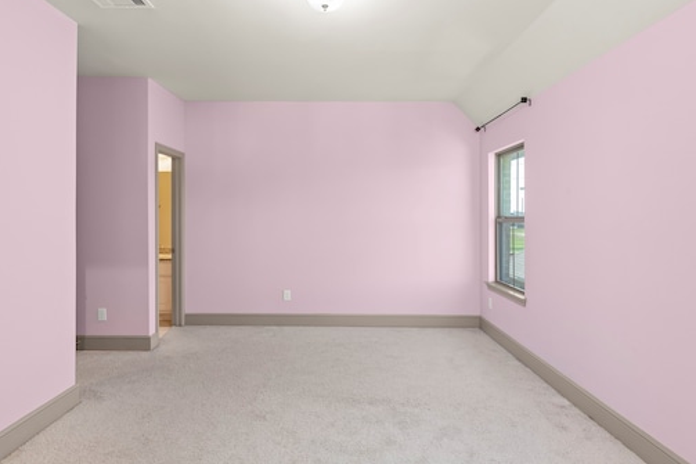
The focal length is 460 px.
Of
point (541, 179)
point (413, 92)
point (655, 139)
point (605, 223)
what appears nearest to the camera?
point (655, 139)

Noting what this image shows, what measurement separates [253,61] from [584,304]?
10.1 feet

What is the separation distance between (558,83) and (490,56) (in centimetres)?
61

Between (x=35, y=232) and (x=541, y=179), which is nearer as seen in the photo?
(x=35, y=232)

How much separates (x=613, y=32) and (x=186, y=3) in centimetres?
248

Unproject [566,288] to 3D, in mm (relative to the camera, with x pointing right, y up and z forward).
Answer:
(1561, -402, 3354)

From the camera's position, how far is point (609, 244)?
9.29 feet

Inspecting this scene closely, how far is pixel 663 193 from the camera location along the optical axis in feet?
7.70

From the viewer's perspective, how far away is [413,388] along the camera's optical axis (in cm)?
343

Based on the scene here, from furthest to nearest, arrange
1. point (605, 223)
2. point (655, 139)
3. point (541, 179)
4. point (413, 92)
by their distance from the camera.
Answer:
point (413, 92)
point (541, 179)
point (605, 223)
point (655, 139)

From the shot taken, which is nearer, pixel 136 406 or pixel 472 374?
pixel 136 406

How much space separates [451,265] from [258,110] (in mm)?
2820

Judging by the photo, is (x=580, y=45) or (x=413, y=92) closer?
(x=580, y=45)

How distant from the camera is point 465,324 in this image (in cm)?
522

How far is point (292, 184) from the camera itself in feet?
17.0

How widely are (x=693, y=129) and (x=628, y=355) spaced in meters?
1.26

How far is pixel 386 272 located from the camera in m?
5.23

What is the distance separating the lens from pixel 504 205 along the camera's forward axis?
4.92 meters

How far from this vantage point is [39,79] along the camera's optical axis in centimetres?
258

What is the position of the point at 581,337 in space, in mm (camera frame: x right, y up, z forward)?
(1554, -697, 3137)

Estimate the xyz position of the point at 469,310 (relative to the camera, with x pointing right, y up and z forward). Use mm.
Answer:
(1368, -884, 5250)

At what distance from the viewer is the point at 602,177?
2.89 m

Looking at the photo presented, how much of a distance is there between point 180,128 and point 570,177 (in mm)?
3936
